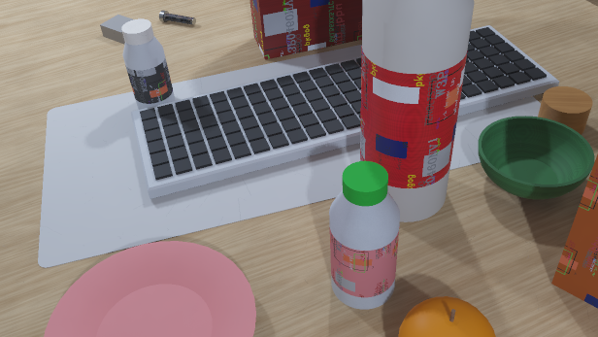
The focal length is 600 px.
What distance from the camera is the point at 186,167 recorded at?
55.9 cm

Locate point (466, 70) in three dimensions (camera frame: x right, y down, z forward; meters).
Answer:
(0.180, -0.106, 0.650)

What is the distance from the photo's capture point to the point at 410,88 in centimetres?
42.5

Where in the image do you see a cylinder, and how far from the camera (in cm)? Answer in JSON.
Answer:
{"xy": [566, 107], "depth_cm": 57.1}

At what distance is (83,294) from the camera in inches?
18.19

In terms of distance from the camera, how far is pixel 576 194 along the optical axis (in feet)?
1.741

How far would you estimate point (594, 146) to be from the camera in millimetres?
576

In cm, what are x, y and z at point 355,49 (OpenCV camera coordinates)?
(6.8, -14.5, 72.8)

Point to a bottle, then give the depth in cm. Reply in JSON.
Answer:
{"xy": [146, 65], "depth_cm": 61.0}

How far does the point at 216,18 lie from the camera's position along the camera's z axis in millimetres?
807

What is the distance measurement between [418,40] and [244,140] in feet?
0.771

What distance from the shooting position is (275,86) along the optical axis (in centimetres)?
64.8

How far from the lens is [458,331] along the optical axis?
0.373m

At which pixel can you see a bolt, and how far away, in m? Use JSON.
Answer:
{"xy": [176, 17], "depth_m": 0.794}

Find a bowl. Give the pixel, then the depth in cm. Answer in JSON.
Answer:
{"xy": [534, 156], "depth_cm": 56.0}
